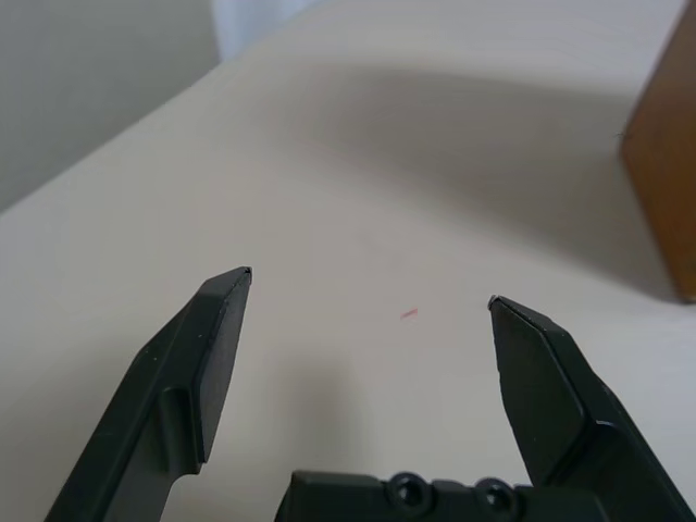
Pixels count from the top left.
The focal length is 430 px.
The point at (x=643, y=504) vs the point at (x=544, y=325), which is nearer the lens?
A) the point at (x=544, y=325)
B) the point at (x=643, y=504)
B
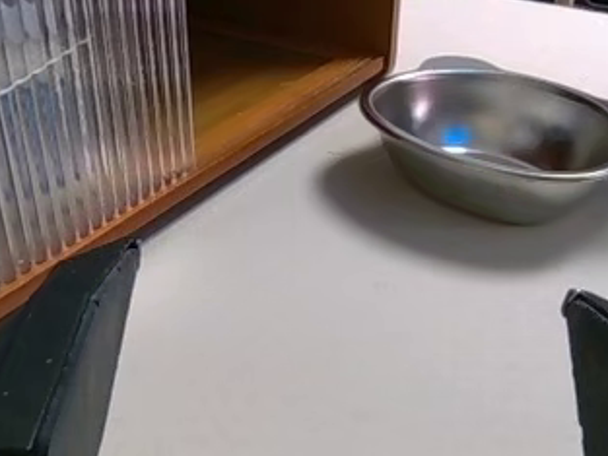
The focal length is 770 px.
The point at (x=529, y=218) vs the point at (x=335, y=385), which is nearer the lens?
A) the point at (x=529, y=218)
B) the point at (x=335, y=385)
B
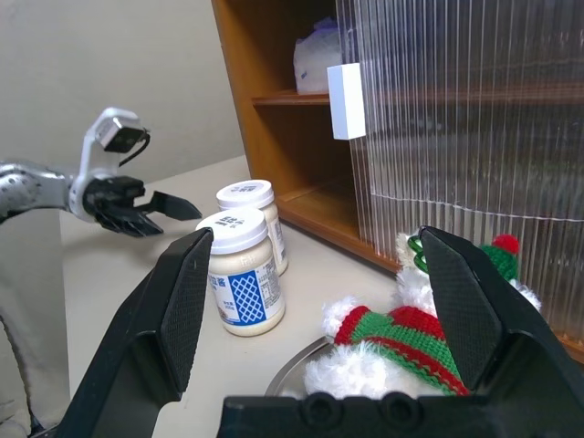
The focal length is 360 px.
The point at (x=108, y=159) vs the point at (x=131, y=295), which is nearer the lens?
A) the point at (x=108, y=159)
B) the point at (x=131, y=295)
B
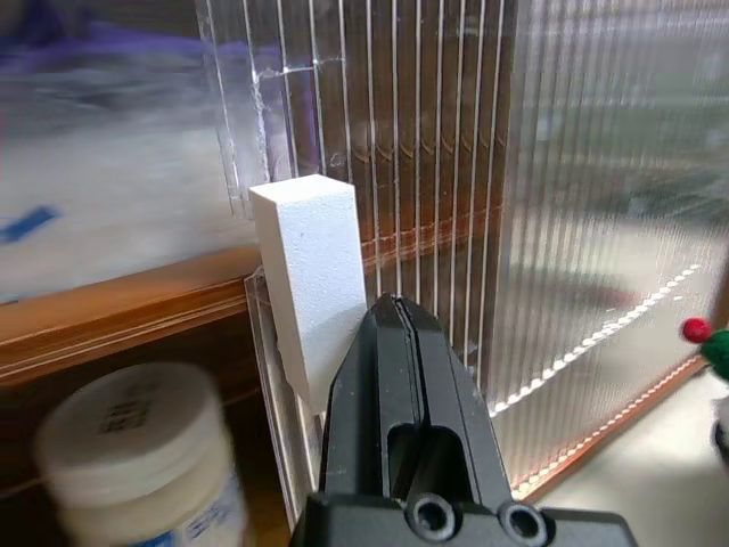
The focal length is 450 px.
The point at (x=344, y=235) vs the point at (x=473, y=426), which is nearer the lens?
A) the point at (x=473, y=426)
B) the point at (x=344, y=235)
A
